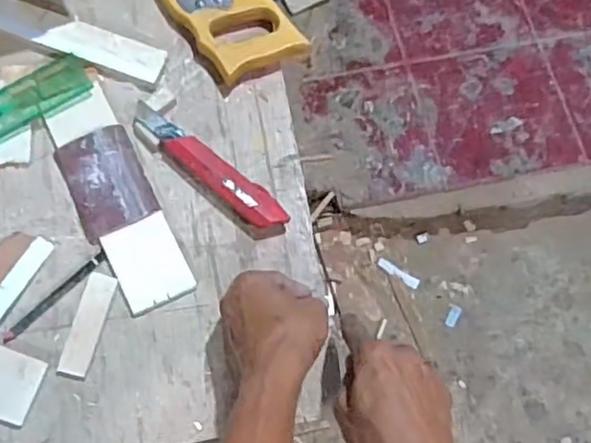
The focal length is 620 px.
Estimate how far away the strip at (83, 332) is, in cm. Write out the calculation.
Opposite edges: (106, 274), (69, 378)
Real span across the view ≈ 9.7 cm
Span in pixels = √((106 − 69)² + (378 − 274)²) = 110 px
Depth = focal length × real span / span in pixels = 620 × 9.7 / 110 = 54.7 cm
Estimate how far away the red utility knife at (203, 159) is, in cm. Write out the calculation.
Opposite edges: (136, 106), (283, 231)
Real span across the view ≈ 18.2 cm
Span in pixels = √((283 − 136)² + (231 − 106)²) = 193 px
Depth = focal length × real span / span in pixels = 620 × 18.2 / 193 = 58.5 cm
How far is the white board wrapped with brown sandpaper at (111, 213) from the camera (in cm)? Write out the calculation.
Opposite edges: (70, 107), (163, 305)
Real span across the view ≈ 20.3 cm
Span in pixels = √((163 − 70)² + (305 − 107)²) = 219 px
Depth = focal length × real span / span in pixels = 620 × 20.3 / 219 = 57.5 cm
